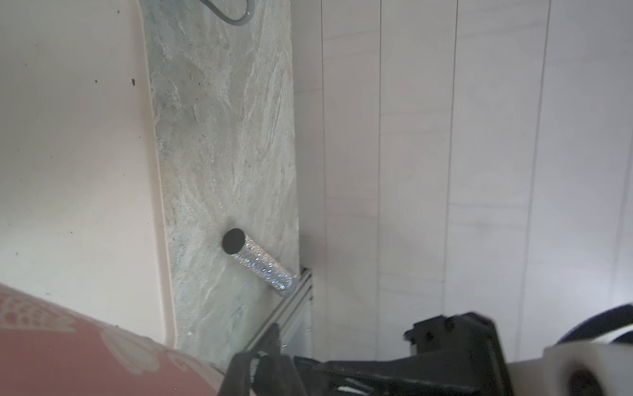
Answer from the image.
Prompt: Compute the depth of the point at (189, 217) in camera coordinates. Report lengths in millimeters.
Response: Roughly 373 mm

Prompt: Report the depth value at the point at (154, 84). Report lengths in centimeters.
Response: Roughly 30.7 cm

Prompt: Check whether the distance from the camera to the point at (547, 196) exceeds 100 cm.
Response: No

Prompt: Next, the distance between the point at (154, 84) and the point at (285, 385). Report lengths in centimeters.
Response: Roughly 32.4 cm

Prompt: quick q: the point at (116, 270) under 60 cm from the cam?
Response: Yes

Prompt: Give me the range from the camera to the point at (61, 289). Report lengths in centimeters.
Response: Roughly 22.4 cm

